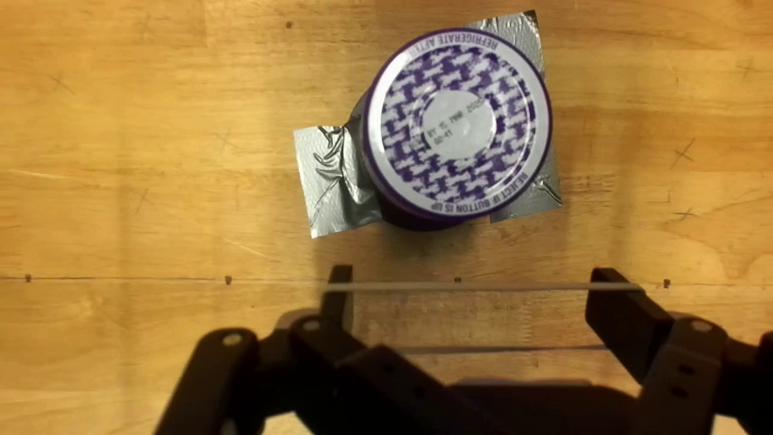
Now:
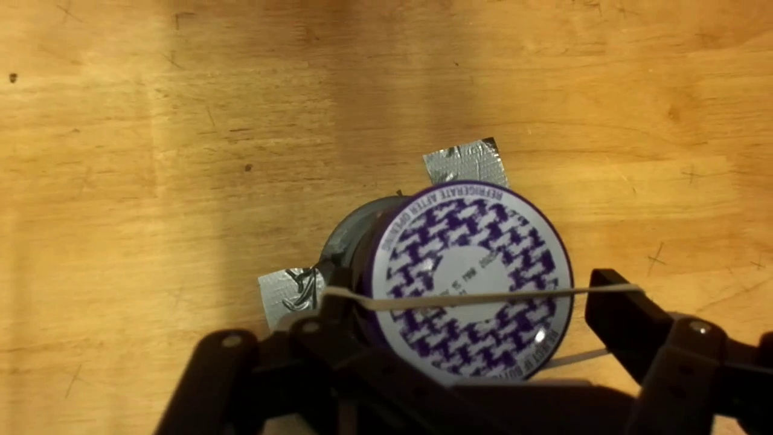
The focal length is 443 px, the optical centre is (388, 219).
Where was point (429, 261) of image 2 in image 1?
[421, 101]
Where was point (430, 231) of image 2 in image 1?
[425, 73]
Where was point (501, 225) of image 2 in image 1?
[492, 74]
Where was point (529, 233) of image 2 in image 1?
[517, 84]
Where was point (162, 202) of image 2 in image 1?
[211, 52]
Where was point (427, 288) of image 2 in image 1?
[417, 125]
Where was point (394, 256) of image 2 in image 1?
[390, 93]
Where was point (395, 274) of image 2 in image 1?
[390, 109]
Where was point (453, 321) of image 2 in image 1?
[435, 156]
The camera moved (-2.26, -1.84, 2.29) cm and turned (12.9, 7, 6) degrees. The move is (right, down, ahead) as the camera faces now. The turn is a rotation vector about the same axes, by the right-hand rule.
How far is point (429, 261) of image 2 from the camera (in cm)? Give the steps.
In image 1: (421, 101)
Lens distortion: small
Corrected for the turn = (421, 101) rotated by (-12.9, -7, -6) degrees = (360, 203)
Parallax in x = 360 − 429 = -69 px
Pixels from centre = 360 − 388 = -28 px
Depth = (focal length × move right − pixels from centre × move ahead) ÷ parallax = (443 × (-2.26) − (-28) × 2.29) ÷ (-69) = (-1001.18 − (-64.12)) ÷ (-69) = -937.06 ÷ (-69) = 13.6 cm
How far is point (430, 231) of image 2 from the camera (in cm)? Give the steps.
In image 1: (425, 73)
Lens distortion: small
Corrected for the turn = (425, 73) rotated by (-12.9, -7, -6) degrees = (361, 177)
Parallax in x = 361 − 430 = -69 px
Pixels from centre = 361 − 388 = -27 px
Depth = (focal length × move right − pixels from centre × move ahead) ÷ parallax = (443 × (-2.26) − (-27) × 2.29) ÷ (-69) = (-1001.18 − (-61.83)) ÷ (-69) = -939.35 ÷ (-69) = 13.6 cm
